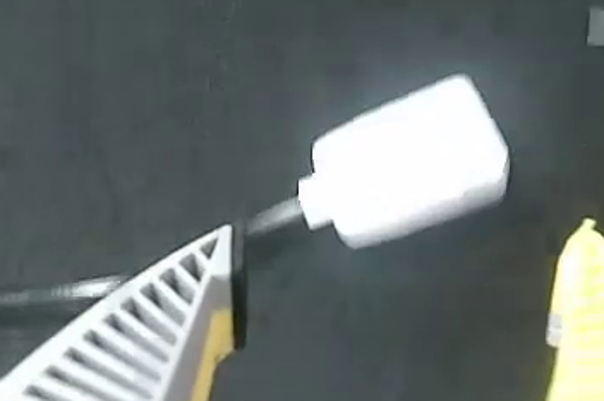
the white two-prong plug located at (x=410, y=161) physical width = 3.5 cm
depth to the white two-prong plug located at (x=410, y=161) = 20.8 cm
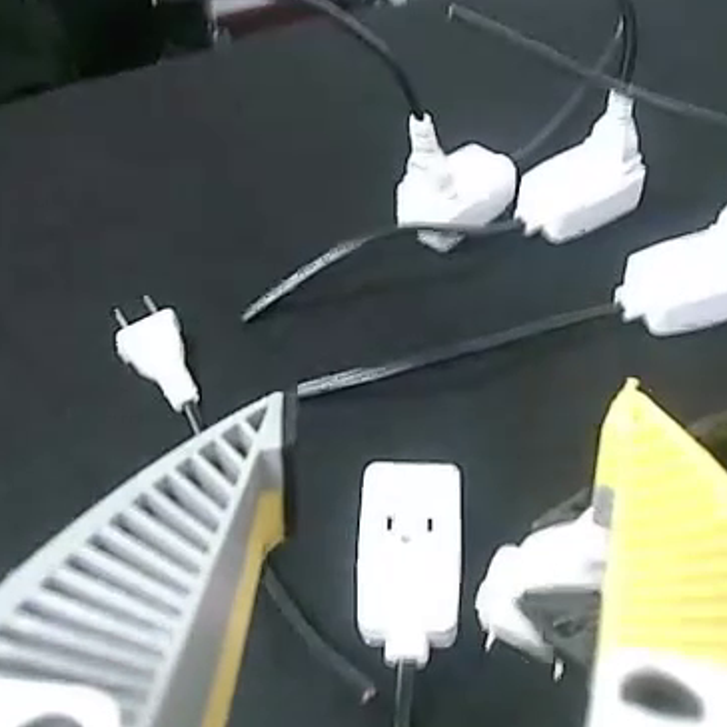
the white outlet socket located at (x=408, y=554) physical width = 3.1 cm
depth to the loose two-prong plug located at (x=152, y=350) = 33.2 cm
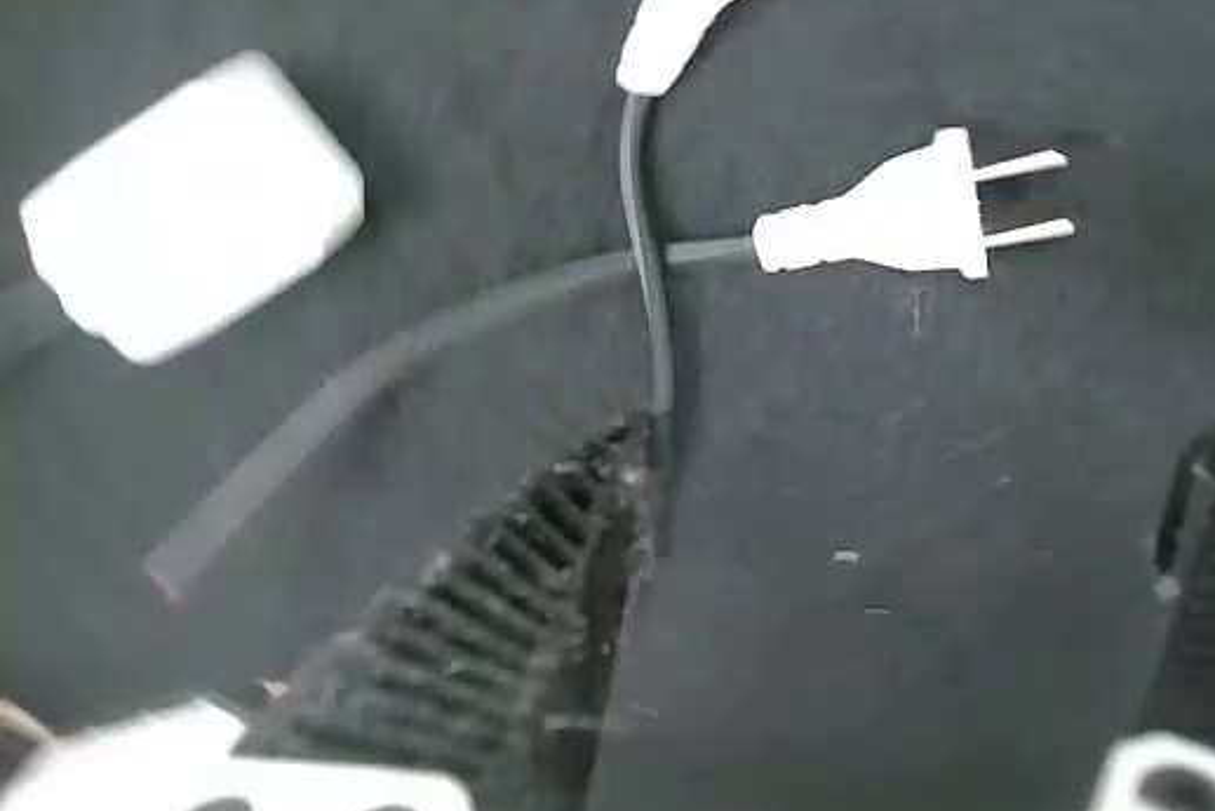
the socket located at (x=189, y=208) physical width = 3.8 cm
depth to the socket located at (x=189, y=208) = 17.2 cm
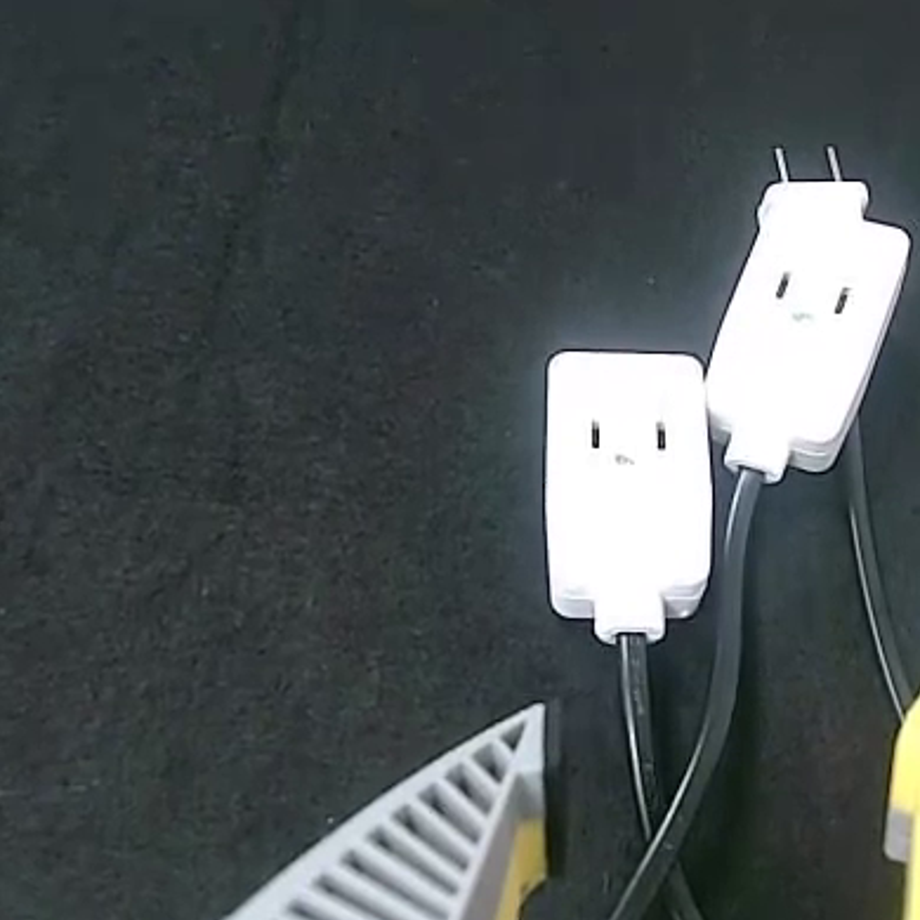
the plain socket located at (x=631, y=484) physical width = 3.0 cm
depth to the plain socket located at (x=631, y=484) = 19.0 cm
